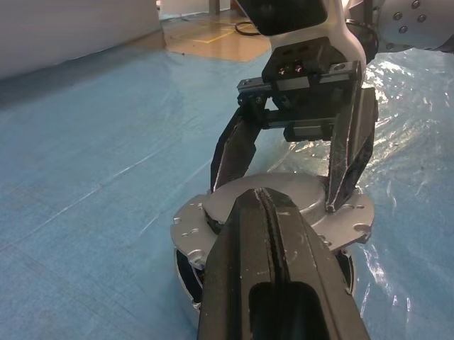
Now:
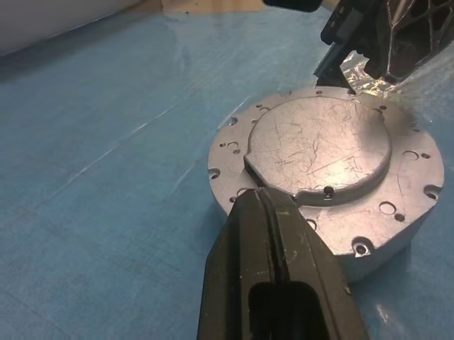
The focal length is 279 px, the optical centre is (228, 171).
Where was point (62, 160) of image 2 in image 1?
[47, 196]
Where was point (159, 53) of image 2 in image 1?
[151, 95]
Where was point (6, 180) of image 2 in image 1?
out of view
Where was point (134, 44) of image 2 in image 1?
[131, 83]
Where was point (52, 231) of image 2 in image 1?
[29, 265]
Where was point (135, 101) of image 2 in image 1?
[122, 144]
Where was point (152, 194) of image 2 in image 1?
[120, 239]
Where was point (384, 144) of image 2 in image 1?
hidden
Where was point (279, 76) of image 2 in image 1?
hidden
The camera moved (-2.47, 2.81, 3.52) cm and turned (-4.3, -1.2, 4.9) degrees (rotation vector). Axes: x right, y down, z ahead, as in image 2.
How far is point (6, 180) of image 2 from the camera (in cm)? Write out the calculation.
Match in image 1: out of view, so can't triangulate
Depth ≈ 21.7 cm
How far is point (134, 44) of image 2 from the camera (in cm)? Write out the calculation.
Match in image 1: (131, 83)
Lens distortion: small
Without the rotation = (131, 83) rotated by (4.3, 1.2, -4.9) degrees = (127, 69)
Disparity in y = 69 − 44 = 25 px
Pixels from centre = 69 − 171 = -102 px
Depth = (focal length × move down − pixels from centre × move ahead) ÷ disparity = (279 × 2.81 − (-102) × 3.52) ÷ 25 = (783.99 − (-359.04)) ÷ 25 = 1143.03 ÷ 25 = 45.7 cm
